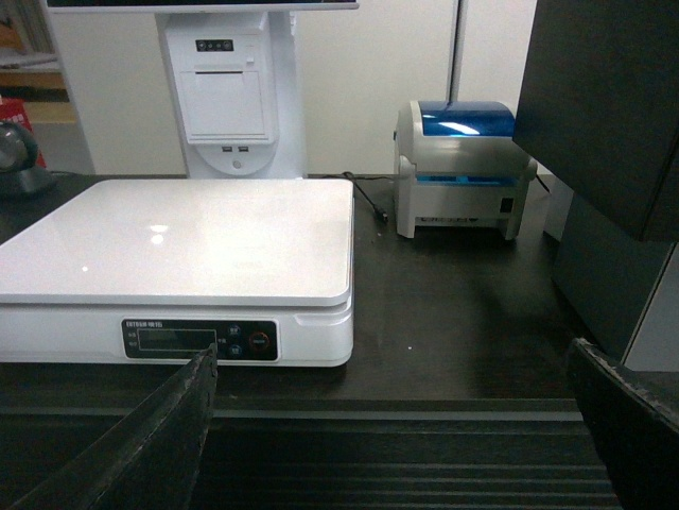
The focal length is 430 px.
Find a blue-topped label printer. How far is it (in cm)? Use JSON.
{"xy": [463, 164], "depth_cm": 55.7}
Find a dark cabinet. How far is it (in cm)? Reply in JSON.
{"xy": [605, 107], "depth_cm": 30.2}
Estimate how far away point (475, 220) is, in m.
0.615
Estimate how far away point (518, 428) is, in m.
0.383
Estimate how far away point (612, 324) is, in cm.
39.4
